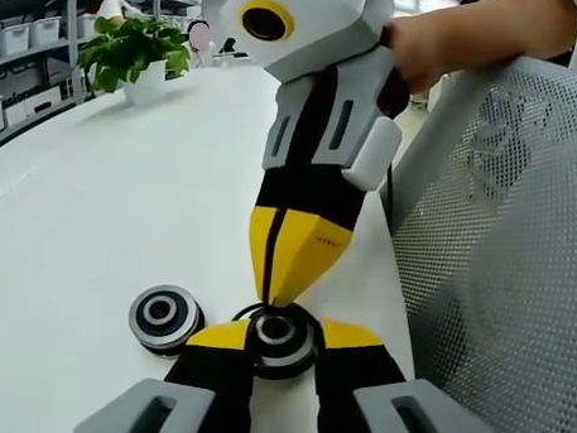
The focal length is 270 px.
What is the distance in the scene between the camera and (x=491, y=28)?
126 mm

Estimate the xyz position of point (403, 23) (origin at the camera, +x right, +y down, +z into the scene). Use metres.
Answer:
(0.075, -0.124, 0.128)

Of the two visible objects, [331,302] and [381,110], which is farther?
[331,302]

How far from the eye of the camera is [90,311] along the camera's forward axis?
0.453 ft

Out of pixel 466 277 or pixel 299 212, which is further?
pixel 466 277

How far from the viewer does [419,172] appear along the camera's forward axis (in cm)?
23.8

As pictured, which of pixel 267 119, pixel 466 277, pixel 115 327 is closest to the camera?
pixel 115 327

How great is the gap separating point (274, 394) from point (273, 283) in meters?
0.060

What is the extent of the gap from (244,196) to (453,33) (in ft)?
0.784

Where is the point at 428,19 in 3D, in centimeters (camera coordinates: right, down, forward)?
(10.2, -14.2, 13.4)

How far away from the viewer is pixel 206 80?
102.9 centimetres

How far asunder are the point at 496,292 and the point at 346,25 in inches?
6.81

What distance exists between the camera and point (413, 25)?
0.129m

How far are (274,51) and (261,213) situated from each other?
88mm

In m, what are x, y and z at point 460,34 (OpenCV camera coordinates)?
(0.131, -0.136, 0.136)

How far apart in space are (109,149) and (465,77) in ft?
1.703

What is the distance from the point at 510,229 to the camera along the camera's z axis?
13.0 centimetres

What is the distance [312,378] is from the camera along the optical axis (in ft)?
0.395

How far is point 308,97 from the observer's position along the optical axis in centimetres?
13.8

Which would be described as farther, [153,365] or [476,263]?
[476,263]

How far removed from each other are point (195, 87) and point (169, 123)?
0.487 m

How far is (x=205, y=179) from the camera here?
0.943 feet

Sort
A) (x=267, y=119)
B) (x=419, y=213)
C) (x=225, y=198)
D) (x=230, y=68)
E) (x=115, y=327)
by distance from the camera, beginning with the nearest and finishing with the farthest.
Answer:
(x=115, y=327)
(x=419, y=213)
(x=225, y=198)
(x=267, y=119)
(x=230, y=68)
